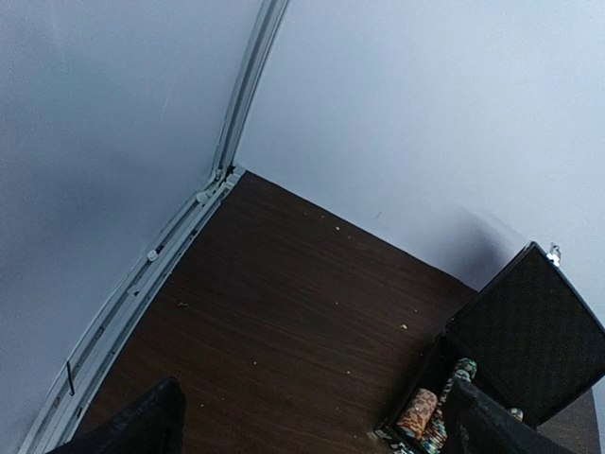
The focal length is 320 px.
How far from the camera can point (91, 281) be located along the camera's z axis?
0.977 ft

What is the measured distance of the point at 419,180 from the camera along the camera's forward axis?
52.8cm

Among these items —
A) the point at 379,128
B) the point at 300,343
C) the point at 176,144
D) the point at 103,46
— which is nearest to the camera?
the point at 103,46

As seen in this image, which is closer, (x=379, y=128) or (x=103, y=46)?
(x=103, y=46)

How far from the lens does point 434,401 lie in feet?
1.229

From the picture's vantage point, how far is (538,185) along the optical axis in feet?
1.511

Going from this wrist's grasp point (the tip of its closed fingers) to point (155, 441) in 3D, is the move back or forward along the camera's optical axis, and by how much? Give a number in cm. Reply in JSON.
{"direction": "back", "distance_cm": 1.9}

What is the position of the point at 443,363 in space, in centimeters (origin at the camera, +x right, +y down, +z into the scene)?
(20.9, 19.9, 44.2)

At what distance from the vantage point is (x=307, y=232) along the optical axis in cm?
55.1

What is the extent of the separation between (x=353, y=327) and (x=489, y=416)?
15.95 inches

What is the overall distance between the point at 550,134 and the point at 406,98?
0.822 feet

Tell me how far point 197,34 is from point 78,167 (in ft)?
0.582

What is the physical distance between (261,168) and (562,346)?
0.636 m

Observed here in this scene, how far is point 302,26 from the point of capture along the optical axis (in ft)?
1.335

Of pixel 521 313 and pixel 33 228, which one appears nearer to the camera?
pixel 33 228

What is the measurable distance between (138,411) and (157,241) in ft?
1.371

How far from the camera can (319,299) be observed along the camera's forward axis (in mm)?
471

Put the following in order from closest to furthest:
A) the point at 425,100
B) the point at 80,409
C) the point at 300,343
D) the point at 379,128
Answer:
the point at 80,409 → the point at 300,343 → the point at 425,100 → the point at 379,128

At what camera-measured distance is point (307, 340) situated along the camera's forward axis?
0.418 m

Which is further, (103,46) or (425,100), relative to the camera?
(425,100)

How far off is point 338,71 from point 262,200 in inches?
10.05

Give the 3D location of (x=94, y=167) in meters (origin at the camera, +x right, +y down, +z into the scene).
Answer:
(-0.186, -0.059, 0.226)

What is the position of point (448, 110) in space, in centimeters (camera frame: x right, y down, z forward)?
(21.3, -19.5, 43.4)

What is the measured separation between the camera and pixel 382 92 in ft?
1.467

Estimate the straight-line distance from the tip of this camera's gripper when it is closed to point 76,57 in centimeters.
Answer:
22.7

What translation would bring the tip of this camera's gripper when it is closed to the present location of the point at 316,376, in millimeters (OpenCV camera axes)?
(6, 130, 295)

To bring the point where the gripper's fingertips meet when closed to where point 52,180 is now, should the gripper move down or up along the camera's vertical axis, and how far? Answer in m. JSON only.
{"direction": "up", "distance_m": 0.094}
